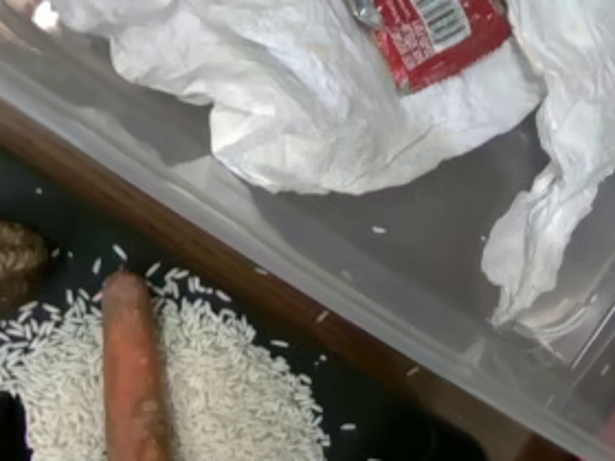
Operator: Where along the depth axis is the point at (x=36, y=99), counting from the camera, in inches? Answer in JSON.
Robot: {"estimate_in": 7.2}
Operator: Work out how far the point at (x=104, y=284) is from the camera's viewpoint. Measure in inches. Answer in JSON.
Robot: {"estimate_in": 11.5}
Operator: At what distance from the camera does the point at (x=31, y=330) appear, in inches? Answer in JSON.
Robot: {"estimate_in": 11.4}
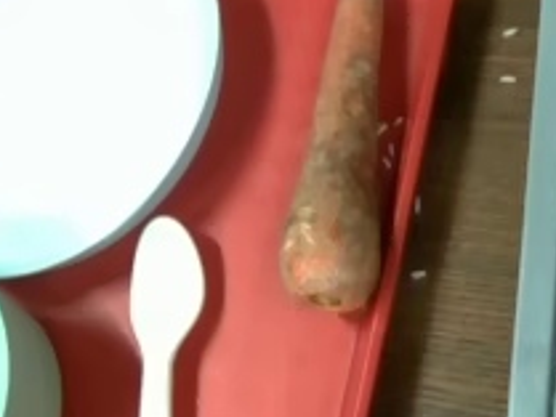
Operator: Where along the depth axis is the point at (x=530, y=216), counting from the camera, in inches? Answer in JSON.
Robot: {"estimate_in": 8.0}
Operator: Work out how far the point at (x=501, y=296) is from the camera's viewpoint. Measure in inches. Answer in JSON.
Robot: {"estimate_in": 11.8}
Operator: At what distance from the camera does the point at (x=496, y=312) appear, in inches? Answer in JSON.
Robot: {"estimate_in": 11.8}
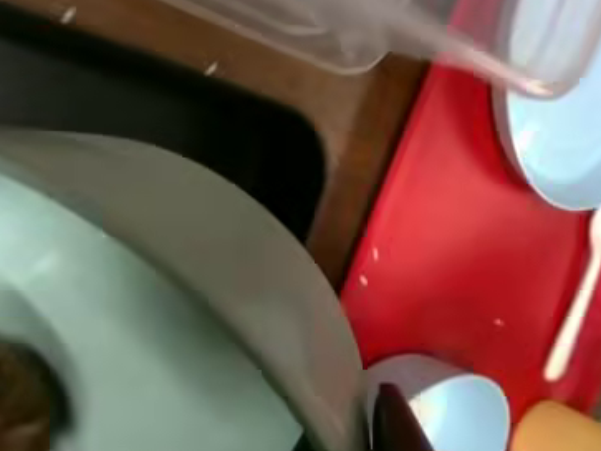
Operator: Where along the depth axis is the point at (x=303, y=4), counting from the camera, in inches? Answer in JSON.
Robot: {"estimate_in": 8.3}
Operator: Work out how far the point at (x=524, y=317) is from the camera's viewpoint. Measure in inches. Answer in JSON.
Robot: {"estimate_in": 14.0}
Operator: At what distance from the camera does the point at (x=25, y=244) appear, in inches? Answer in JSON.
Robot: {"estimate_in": 5.1}
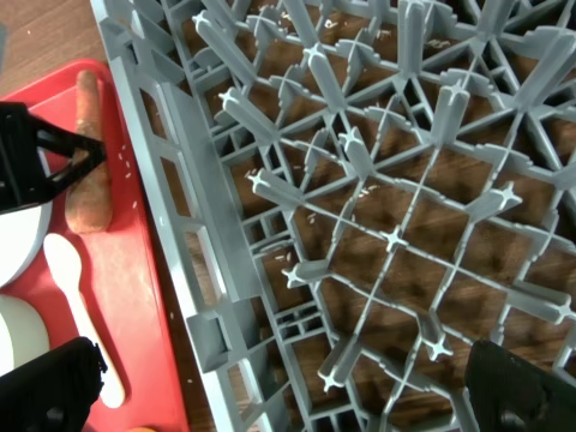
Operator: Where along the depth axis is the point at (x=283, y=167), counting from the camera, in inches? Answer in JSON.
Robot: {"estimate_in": 11.0}
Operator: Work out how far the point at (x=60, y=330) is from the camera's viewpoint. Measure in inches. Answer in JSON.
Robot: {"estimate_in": 13.5}
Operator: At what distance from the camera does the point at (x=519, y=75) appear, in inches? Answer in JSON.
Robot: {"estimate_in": 9.8}
